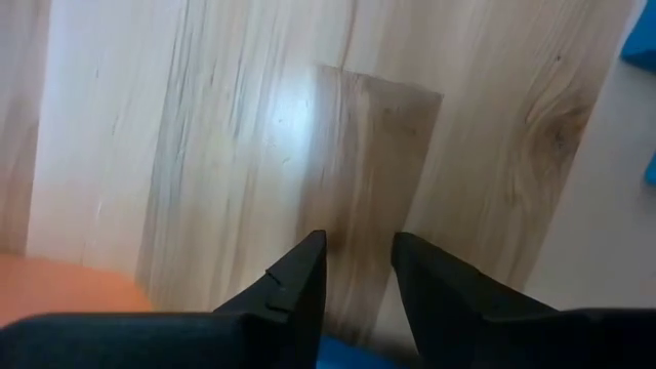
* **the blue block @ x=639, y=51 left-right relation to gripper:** Right.
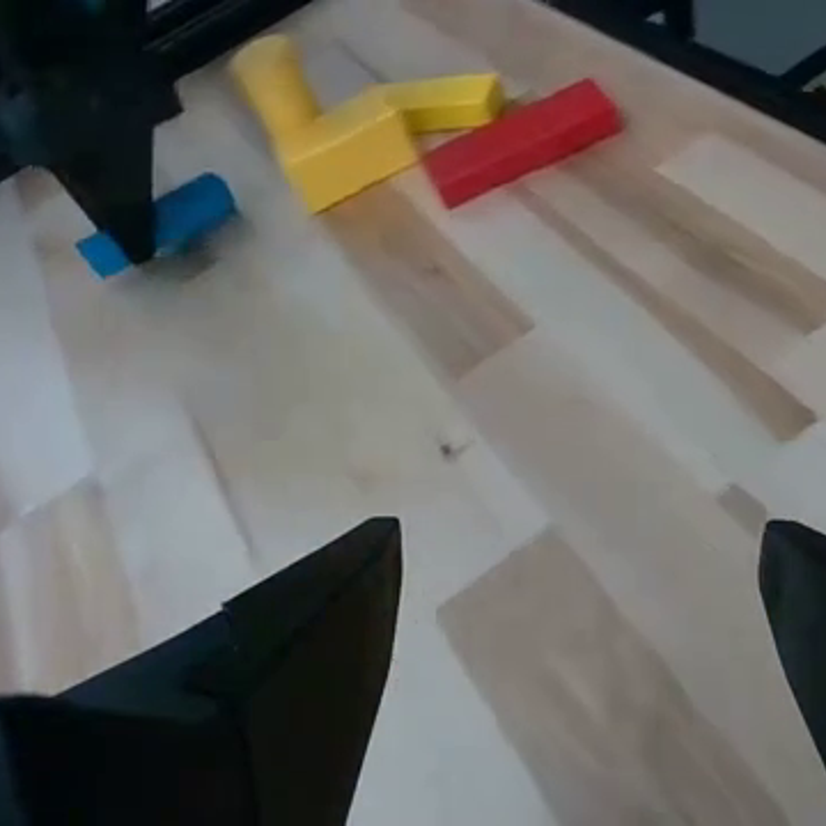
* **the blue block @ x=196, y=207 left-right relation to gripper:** Left.
